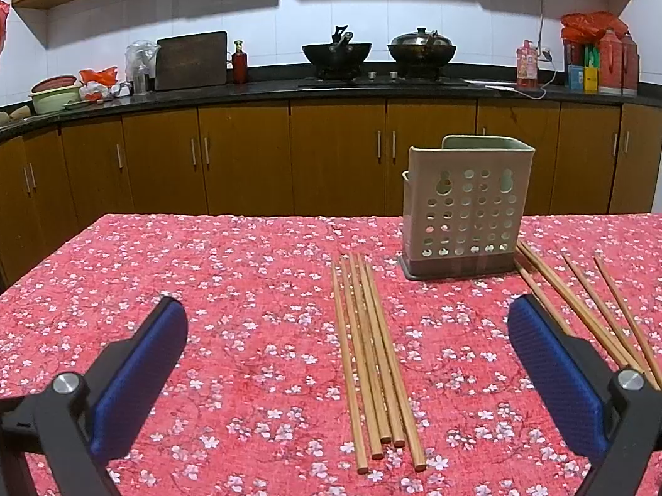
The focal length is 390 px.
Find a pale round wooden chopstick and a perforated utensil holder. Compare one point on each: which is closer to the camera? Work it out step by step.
Pale round wooden chopstick: pixel (419, 459), depth ≈ 18.9 cm
Perforated utensil holder: pixel (464, 190), depth ≈ 37.4 cm
Comparison: 18.9 < 37.4
Closer to the camera: pale round wooden chopstick
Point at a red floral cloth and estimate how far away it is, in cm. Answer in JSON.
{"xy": [237, 476], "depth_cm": 17.9}
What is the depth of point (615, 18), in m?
1.71
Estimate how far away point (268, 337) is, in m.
0.31
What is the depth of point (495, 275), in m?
0.41
